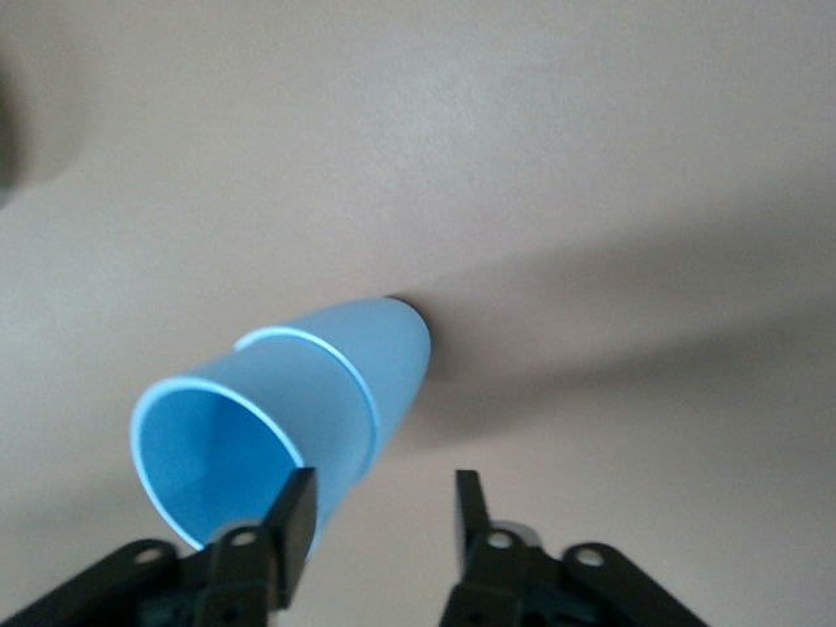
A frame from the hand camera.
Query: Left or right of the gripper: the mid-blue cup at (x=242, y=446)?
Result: Left
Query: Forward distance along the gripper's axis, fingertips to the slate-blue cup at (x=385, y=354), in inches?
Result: 3.0 in
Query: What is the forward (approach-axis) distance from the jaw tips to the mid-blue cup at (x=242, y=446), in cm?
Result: 6.3 cm
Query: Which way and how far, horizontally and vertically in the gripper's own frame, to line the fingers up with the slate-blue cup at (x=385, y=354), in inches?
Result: Left by 0.2 in; up by 1.3 in
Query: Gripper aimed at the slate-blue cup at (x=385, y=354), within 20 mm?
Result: No
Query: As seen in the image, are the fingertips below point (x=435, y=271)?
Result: Yes
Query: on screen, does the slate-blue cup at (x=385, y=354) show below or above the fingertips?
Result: Above
